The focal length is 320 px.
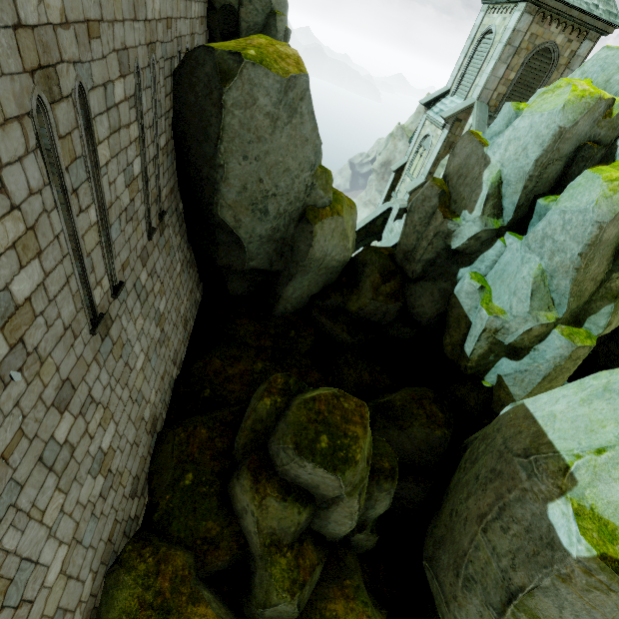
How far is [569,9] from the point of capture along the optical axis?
16279 mm

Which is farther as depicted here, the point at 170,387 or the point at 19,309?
the point at 170,387

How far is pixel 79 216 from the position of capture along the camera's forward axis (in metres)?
4.70

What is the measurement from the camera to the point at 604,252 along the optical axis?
8494 millimetres

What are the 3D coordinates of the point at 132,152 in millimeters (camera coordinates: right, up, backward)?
(-3464, 3079, -6272)

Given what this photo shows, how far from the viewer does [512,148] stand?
30.6 ft

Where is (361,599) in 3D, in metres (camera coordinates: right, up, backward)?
(1.22, -6.71, -7.39)

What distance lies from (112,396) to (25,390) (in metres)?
2.53

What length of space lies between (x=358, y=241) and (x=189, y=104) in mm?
18552

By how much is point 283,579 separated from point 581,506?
222 inches

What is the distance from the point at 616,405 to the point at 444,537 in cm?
460

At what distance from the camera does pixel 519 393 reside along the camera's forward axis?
10844 mm

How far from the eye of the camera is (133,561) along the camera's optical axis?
642cm

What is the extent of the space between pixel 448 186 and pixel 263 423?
9.97 meters

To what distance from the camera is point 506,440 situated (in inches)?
254

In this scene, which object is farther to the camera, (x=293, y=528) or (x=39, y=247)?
(x=293, y=528)

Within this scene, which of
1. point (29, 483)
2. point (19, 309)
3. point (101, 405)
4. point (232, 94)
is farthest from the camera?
point (232, 94)

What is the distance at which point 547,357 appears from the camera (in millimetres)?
9695

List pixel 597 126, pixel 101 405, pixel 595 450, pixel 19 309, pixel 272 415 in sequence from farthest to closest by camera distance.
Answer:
pixel 597 126, pixel 272 415, pixel 101 405, pixel 595 450, pixel 19 309

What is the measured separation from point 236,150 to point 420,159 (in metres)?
20.0

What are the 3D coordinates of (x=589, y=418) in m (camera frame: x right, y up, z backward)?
(4.79, -1.87, -5.43)

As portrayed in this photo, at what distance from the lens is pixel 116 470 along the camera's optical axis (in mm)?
6724

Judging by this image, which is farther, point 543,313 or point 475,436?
point 543,313
